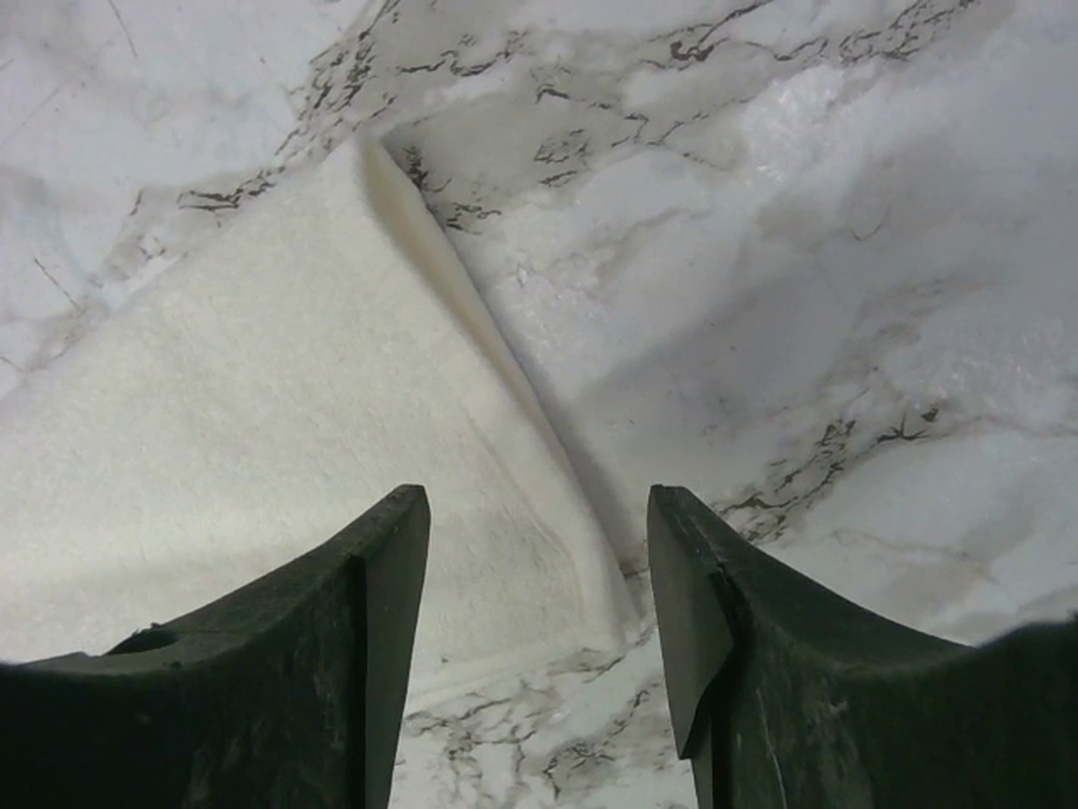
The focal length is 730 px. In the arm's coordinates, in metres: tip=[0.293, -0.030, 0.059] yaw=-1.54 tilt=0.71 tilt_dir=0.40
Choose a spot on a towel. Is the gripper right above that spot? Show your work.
Towel: pixel (297, 380)
Going straight down, the gripper lands at: (598, 439)
Offset right in the image ≈ -0.092 m
Offset up in the image ≈ 0.012 m
Image right, in the arm's axes = (cos(yaw), sin(yaw)) = (cos(-1.54), sin(-1.54)) = (0.031, -1.000)
Image up, in the arm's axes = (-sin(yaw), cos(yaw)) = (1.000, 0.031)
Move = offset right × image right + offset up × image up = -0.092 × (0.031, -1.000) + 0.012 × (1.000, 0.031) = (0.009, 0.092) m
New position = tip + move = (0.293, -0.030) + (0.009, 0.092) = (0.302, 0.062) m
Length of the move = √(0.009² + 0.092²) = 0.092 m
Lined up (within 0.02 m)? 0.092 ≥ 0.02, so no
